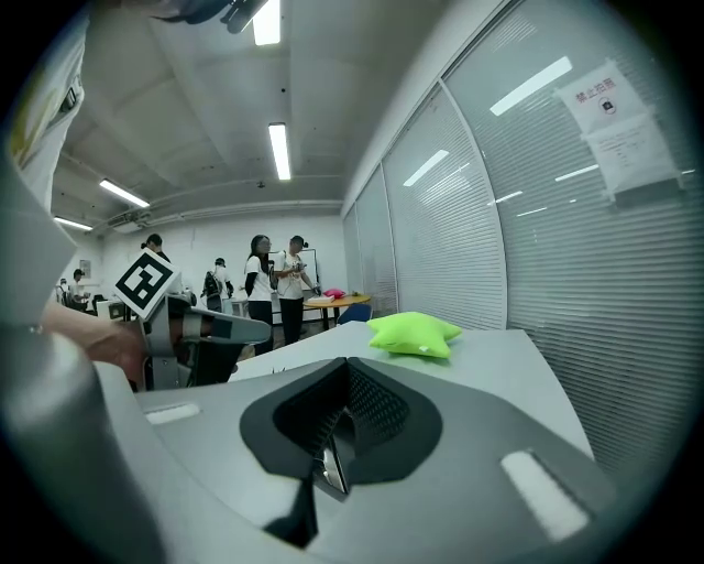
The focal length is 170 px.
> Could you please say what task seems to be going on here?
Someone seems to be using a hand-held gripper at a white table with a soft green star-shaped item on it.
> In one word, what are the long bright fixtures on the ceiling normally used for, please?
Lighting
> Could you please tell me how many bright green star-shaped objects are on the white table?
Just one
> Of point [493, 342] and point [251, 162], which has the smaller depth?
point [493, 342]
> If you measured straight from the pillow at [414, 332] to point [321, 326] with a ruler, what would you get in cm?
288 cm
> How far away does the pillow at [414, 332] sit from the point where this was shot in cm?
52 cm
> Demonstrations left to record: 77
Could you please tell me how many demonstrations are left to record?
77 demonstrations
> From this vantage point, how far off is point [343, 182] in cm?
302 cm
